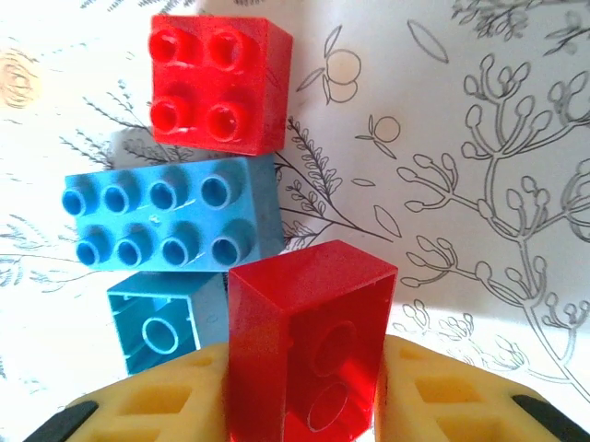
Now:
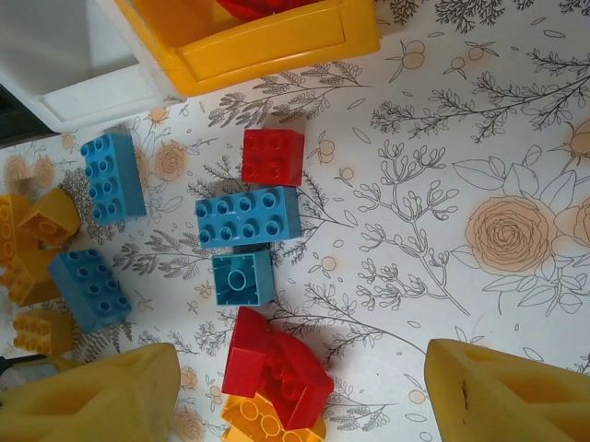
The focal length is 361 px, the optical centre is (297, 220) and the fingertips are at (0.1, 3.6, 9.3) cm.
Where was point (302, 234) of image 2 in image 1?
[286, 244]
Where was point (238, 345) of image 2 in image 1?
out of view
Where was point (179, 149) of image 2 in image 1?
[28, 59]
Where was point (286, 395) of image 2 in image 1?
out of view
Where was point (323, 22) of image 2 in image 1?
out of view
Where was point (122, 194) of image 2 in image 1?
out of view
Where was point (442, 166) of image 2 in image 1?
out of view
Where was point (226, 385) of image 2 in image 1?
out of view
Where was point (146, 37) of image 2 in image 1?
out of view
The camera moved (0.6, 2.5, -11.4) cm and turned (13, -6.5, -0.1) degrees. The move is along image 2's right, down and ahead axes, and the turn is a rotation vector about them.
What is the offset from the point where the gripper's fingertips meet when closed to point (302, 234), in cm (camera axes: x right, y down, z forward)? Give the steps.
Match in image 1: (286, 244)
Lens distortion: small
With the camera's turn undone = (286, 244) rotated by (-13, 6.5, 0.1) degrees = (327, 329)
Parallax in y = 329 - 234 = 95 px
Pixels from centre = 329 - 220 = 109 px
Depth = (focal length × move down - pixels from centre × move ahead) / parallax = (361 × 2.5 - 109 × (-11.4)) / 95 = (902.5 - (-1242.6)) / 95 = 2145.1 / 95 = 22.6 cm
Right of the camera = (x - centre x) × depth / focal length = (302 - 297) × 22.6 / 361 = 0.3 cm
Down from the camera = (y - centre y) × depth / focal length = (234 - 220) × 22.6 / 361 = 0.9 cm
Offset = (right, down, depth) - fingertips = (0.3, 0.9, 22.6) - (0.1, 3.6, 9.3) = (0.2, -2.7, 13.3) cm
Would the fingertips close on that exact spot? no
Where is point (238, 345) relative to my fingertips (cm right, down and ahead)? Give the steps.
Match in image 1: out of view, so can't triangulate
Depth by eye ≈ 20.0 cm
Right of the camera = (x - centre x) × depth / focal length = (238 - 297) × 20.0 / 361 = -3.3 cm
Down from the camera = (y - centre y) × depth / focal length = (345 - 220) × 20.0 / 361 = 6.9 cm
Offset = (right, down, depth) - fingertips = (-3.3, 6.9, 20.0) - (0.1, 3.6, 9.3) = (-3.4, 3.3, 10.7) cm
Would the fingertips close on that exact spot? no
